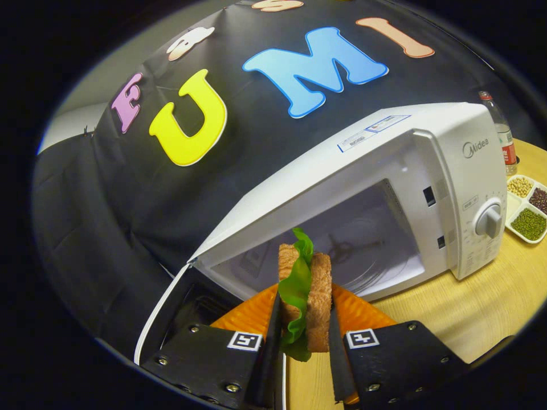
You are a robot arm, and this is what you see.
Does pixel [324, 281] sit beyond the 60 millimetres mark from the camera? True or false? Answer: True.
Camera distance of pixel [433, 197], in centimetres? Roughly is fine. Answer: That's 12 centimetres.
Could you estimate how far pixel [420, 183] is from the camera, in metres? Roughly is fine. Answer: 0.12 metres from the camera.
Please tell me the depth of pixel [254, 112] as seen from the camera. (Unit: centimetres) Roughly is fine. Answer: Approximately 45 centimetres.
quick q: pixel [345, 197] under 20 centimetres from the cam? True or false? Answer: True.
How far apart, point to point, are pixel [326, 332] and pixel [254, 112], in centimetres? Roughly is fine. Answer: Straight line: 53 centimetres.
